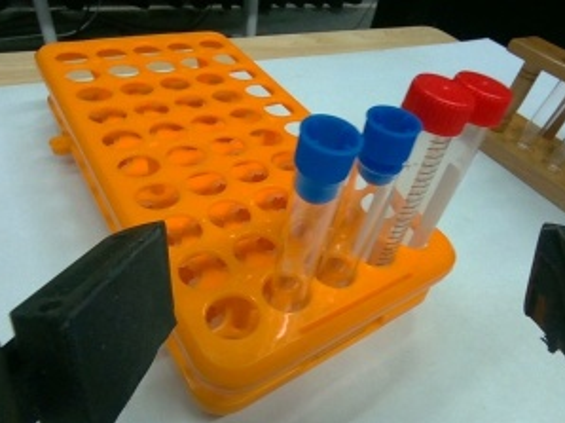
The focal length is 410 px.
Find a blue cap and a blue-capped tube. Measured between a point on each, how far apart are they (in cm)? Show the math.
Blue cap: pixel (328, 141), depth ≈ 10.6 cm
Blue-capped tube: pixel (393, 128), depth ≈ 12.0 cm
Difference across the image ≈ 2.1 cm
Depth difference = 12.0 - 10.6 = 1.4 cm
Straight-line distance = sqrt(difference across the image^2 + depth difference^2) = sqrt(2.1^2 + 1.4^2) = 2.5 cm
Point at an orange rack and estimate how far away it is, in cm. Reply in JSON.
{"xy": [179, 118], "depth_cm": 21.9}
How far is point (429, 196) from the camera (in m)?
0.16
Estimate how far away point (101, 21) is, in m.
1.74
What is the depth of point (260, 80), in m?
0.27
